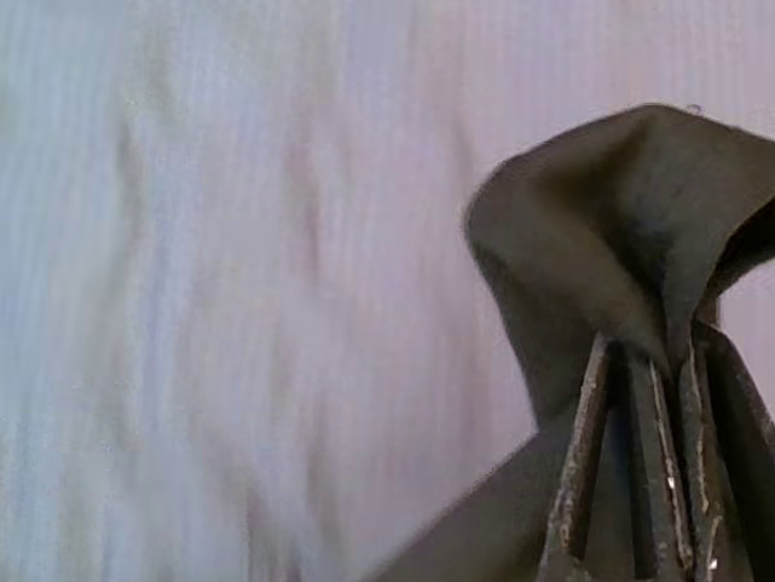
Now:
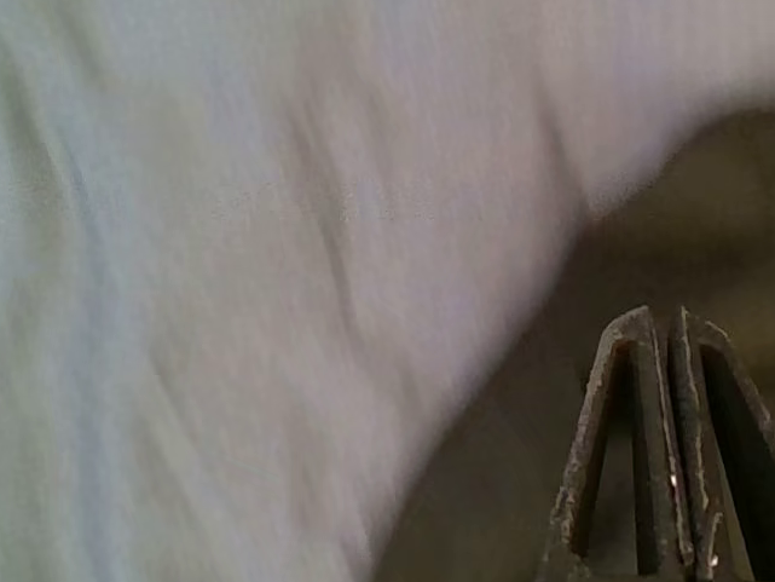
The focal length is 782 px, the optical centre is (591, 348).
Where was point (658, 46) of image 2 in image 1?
[544, 90]
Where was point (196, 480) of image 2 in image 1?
[214, 375]
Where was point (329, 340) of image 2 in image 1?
[304, 288]
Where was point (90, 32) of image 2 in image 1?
[166, 91]
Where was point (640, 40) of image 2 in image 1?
[531, 86]
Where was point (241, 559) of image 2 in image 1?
[238, 426]
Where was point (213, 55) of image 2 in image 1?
[241, 104]
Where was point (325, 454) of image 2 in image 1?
[297, 362]
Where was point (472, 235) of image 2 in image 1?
[404, 221]
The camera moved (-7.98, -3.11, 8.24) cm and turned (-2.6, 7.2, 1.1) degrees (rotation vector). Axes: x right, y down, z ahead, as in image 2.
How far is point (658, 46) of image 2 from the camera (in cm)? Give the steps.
Same point in image 1: (544, 90)
Lens distortion: small
Without the rotation = (544, 90) rotated by (2.6, -7.2, -1.1) degrees = (437, 47)
Shift in x = 437 − 658 = -221 px
Pixels from centre = 437 − 591 = -154 px
Depth = (focal length × move right − pixels from centre × move ahead) ÷ shift = (782 × (-7.98) − (-154) × 8.24) ÷ (-221) = (-6240.36 − (-1268.96)) ÷ (-221) = -4971.4 ÷ (-221) = 22.5 cm
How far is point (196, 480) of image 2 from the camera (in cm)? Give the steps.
Same point in image 1: (214, 375)
Lens distortion: small
Without the rotation = (214, 375) rotated by (2.6, -7.2, -1.1) degrees = (85, 349)
Shift in y = 349 − 480 = -131 px
Pixels from centre = 349 − 348 = 1 px
Depth = (focal length × move down − pixels from centre × move ahead) ÷ shift = (782 × (-3.11) − 1 × 8.24) ÷ (-131) = (-2432.02 − 8.24) ÷ (-131) = -2440.26 ÷ (-131) = 18.6 cm
